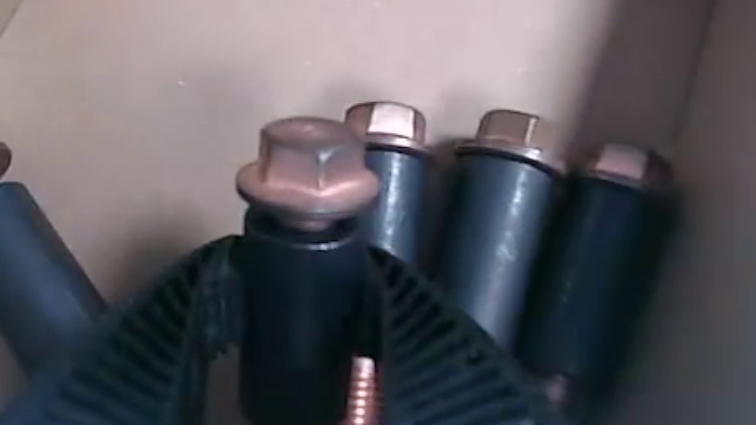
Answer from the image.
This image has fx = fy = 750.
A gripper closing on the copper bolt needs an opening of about 0.020 m.
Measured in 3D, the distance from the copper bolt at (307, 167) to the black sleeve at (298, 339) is 0.029 m.
